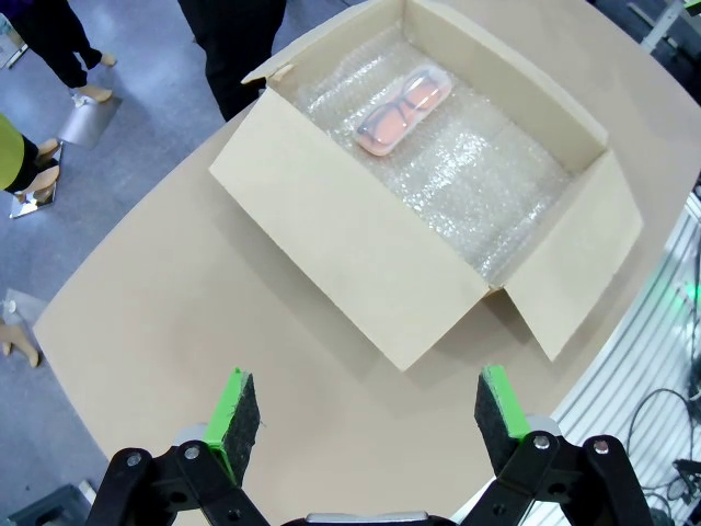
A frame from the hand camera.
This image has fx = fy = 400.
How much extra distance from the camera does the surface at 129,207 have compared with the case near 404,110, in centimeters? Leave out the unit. 99
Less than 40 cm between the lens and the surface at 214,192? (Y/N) N
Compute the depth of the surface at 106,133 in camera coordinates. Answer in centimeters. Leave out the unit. 159
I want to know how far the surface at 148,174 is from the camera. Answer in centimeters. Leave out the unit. 153
